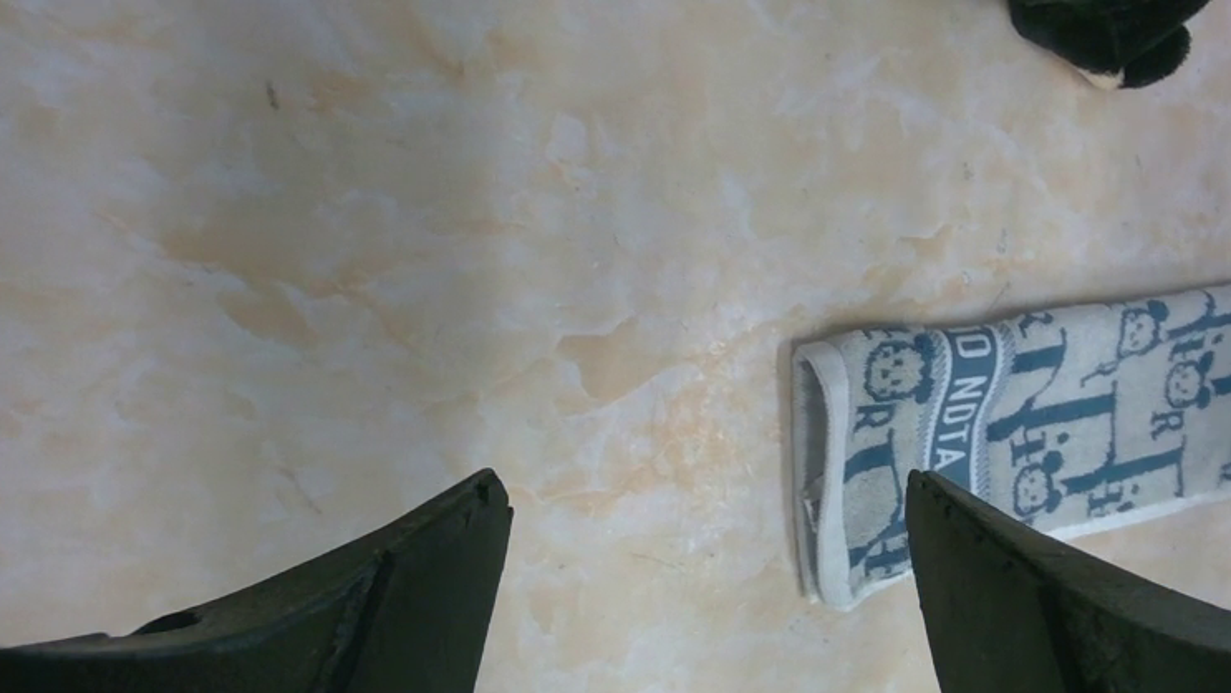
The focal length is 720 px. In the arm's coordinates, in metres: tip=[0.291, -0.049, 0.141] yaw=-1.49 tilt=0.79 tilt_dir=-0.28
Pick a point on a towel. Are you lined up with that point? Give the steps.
Towel: pixel (1100, 413)
Spot straight below the gripper: (591, 404)
Gap right in the image ≈ 0.260 m
Gap up in the image ≈ -0.017 m
Image right, in the arm's axes = (cos(yaw), sin(yaw)) = (cos(-1.49), sin(-1.49)) = (0.081, -0.997)
Image up, in the arm's axes = (-sin(yaw), cos(yaw)) = (0.997, 0.081)
Move = gap right × image right + gap up × image up = 0.260 × (0.081, -0.997) + (-0.017) × (0.997, 0.081) = (0.004, -0.261) m
Target = tip + move = (0.291, -0.049) + (0.004, -0.261) = (0.295, -0.310) m
Distance to move = √(0.004² + (-0.261)²) = 0.261 m
Lined up (within 0.02 m)? 0.261 ≥ 0.02, so no
